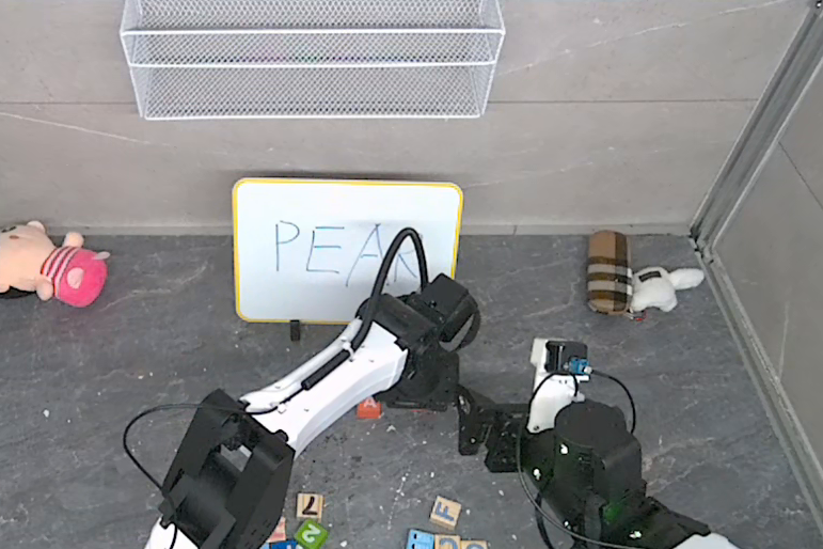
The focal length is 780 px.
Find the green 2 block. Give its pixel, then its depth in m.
(311, 535), 0.906 m
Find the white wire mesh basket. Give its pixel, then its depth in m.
(185, 60), 0.955 m
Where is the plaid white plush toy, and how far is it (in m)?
(614, 287), 1.119 m
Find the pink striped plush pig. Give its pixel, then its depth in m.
(21, 256), 1.109 m
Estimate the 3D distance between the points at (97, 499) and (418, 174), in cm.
65.3
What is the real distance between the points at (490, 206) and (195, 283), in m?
0.48
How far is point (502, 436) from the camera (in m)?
0.76
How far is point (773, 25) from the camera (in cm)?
100.5
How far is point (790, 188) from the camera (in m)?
1.08
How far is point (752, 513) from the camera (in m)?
0.94
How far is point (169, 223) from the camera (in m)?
1.27
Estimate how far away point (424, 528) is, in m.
0.91
